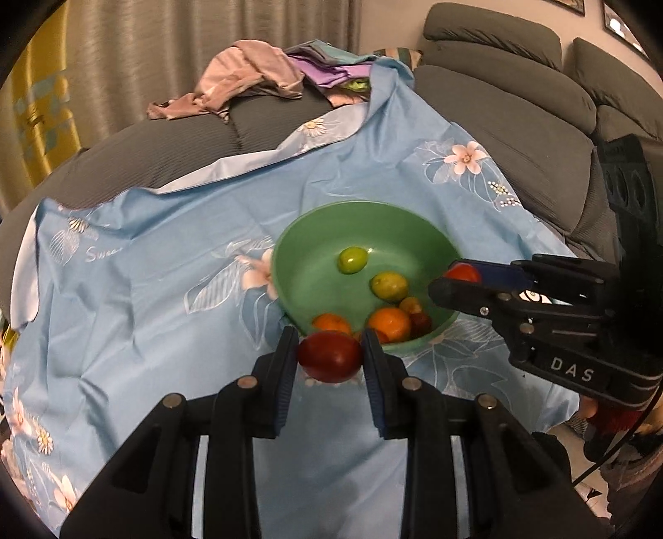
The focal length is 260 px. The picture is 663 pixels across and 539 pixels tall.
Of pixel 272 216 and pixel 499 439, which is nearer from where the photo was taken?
pixel 499 439

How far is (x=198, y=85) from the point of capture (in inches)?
16.50

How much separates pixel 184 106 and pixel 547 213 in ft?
3.166

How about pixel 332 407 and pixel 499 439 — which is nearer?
pixel 499 439

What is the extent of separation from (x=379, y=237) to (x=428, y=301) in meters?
0.112

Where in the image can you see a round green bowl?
(315, 241)

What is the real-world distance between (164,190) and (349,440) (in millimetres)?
520

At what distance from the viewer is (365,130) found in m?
0.583

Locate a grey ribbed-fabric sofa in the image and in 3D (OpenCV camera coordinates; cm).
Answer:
[174,158], at (-33.1, -23.7, 42.0)

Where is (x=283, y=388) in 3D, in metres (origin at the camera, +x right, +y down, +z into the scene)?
(-0.018, 0.042, 0.082)

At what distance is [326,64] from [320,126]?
18.5cm

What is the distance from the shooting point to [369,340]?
107mm

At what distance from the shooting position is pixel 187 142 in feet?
1.411

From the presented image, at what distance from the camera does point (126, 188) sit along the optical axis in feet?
1.179

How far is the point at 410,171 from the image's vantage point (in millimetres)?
573

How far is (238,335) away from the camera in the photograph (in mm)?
271

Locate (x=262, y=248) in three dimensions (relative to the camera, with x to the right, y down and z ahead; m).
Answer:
(-0.101, -0.032, 0.355)

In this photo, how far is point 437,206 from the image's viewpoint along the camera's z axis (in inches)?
17.49
